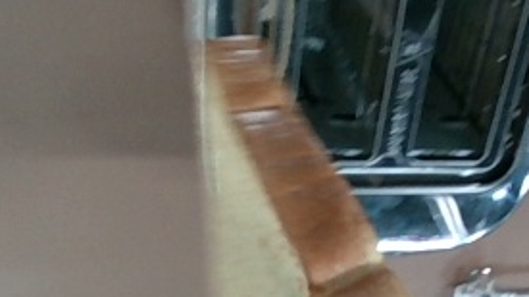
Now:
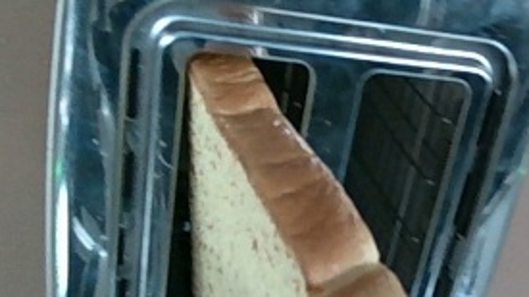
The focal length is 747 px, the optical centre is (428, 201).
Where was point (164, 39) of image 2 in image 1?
out of view
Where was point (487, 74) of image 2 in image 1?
out of view
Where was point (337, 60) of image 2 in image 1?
out of view
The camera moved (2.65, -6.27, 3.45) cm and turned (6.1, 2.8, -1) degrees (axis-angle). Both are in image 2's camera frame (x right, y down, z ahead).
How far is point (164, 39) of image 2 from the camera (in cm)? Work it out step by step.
Same point in image 1: out of view, so can't triangulate
Depth ~ 20.2 cm
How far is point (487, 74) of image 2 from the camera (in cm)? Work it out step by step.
Same point in image 1: out of view, so can't triangulate
Depth ~ 24.1 cm
